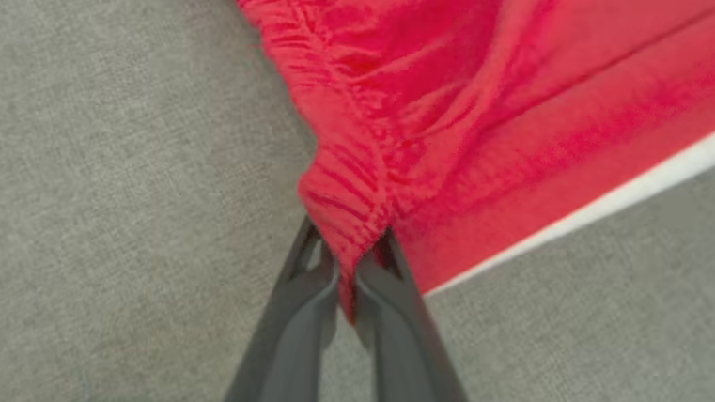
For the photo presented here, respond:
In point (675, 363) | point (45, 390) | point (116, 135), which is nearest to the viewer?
point (45, 390)

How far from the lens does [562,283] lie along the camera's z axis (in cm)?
18.9

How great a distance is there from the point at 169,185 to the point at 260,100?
1.94 inches

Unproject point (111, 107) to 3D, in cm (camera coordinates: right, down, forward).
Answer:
(-9.6, -3.7, 17.2)

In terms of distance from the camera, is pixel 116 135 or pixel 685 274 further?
pixel 685 274

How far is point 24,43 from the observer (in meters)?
0.17

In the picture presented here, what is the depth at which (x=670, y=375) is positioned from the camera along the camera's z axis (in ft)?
0.63

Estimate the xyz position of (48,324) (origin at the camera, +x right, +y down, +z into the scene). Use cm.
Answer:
(-10.6, 4.3, 15.2)

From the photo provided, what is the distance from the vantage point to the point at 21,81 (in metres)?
0.17

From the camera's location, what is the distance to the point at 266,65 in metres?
0.19

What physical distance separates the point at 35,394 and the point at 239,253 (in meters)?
0.08

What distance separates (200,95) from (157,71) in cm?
2.0

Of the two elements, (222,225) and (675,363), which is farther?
(675,363)

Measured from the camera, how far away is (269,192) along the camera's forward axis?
0.574 ft

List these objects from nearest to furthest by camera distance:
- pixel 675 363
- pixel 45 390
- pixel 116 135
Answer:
pixel 45 390 < pixel 116 135 < pixel 675 363

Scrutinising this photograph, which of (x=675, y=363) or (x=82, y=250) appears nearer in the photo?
(x=82, y=250)

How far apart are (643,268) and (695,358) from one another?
43 millimetres

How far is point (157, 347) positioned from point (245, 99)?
3.88 inches

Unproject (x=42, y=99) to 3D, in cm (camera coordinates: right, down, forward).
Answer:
(-12.2, -4.0, 16.9)

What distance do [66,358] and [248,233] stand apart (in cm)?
7.4

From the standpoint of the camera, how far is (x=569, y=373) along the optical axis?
7.22 inches

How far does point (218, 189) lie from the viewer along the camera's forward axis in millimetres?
172

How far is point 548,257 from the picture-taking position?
190 mm
